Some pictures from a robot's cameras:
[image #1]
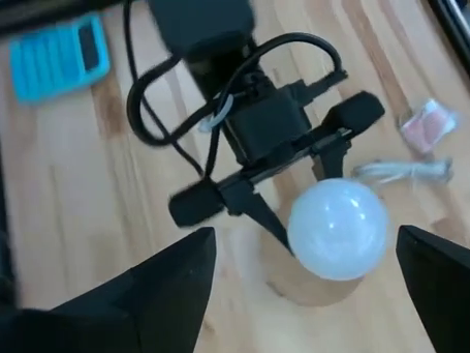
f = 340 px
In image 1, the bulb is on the right.
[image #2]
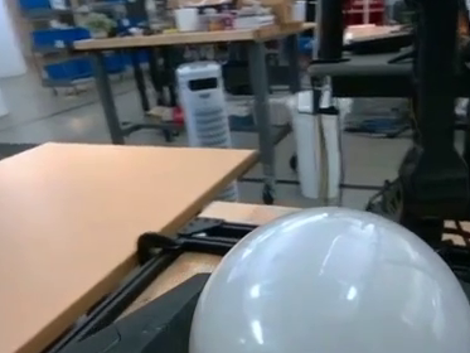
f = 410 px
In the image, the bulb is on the right.
